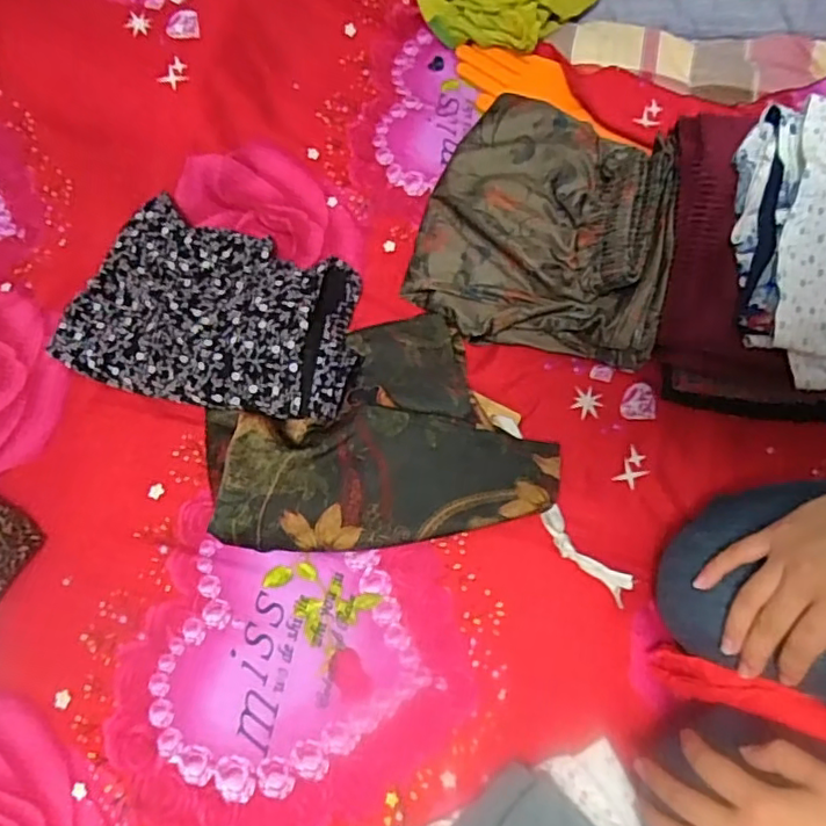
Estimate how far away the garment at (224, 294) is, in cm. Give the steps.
Edge pixels: (90, 278), (355, 379)
Physical span ≈ 27.7 cm
Apparent span = √((355 - 90)² + (379 - 278)²) = 284 px
Focal length ≈ 660 px
Distance from the camera = focal length × physical span / apparent span = 660 × 27.7 / 284 = 64.4 cm
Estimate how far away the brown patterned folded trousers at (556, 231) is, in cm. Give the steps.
Edge pixels: (427, 203), (670, 270)
Physical span ≈ 25.4 cm
Apparent span = √((670 - 427)² + (270 - 203)²) = 252 px
Distance from the camera = focal length × physical span / apparent span = 660 × 25.4 / 252 = 66.5 cm
